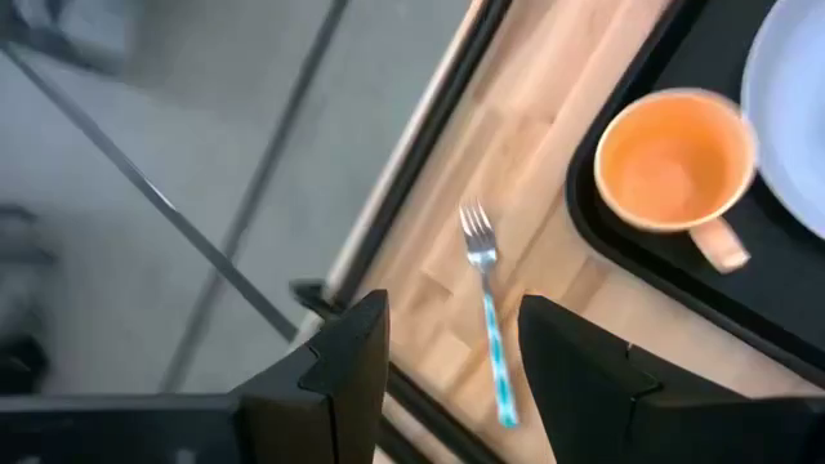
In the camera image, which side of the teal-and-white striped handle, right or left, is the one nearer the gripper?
Left
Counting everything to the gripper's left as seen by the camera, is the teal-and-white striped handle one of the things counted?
No
